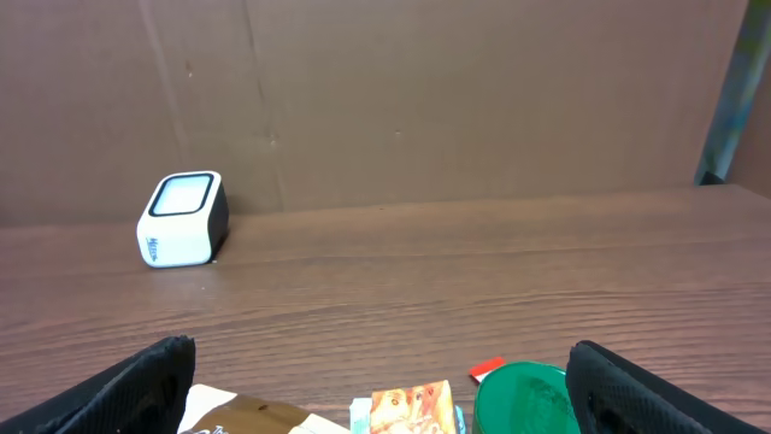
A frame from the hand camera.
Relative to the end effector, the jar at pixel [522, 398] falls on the right.
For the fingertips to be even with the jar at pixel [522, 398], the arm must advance 6.9 centimeters.
